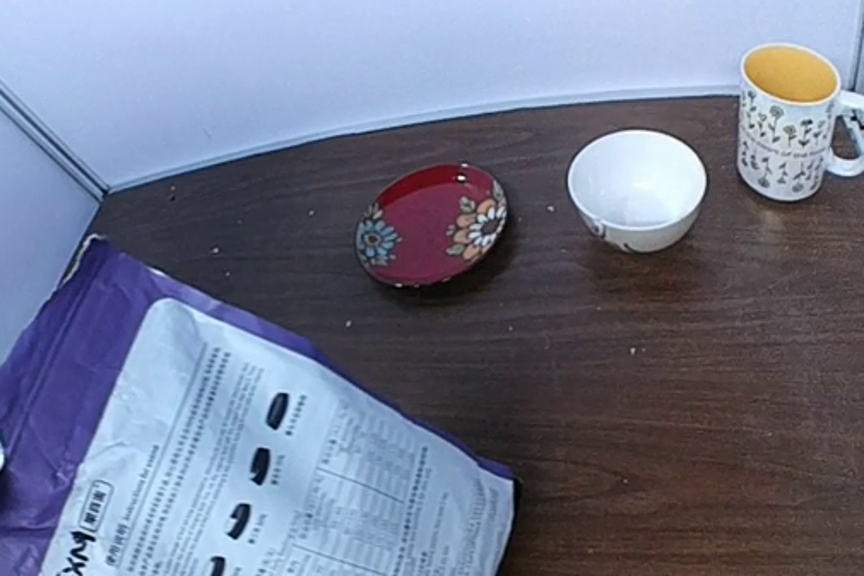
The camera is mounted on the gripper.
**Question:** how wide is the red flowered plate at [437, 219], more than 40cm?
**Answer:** no

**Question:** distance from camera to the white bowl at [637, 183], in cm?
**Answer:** 46.9cm

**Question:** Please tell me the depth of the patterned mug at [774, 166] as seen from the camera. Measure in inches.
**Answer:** 15.6in

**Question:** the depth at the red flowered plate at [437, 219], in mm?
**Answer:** 570mm

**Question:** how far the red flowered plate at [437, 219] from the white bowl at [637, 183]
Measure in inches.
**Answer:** 7.9in

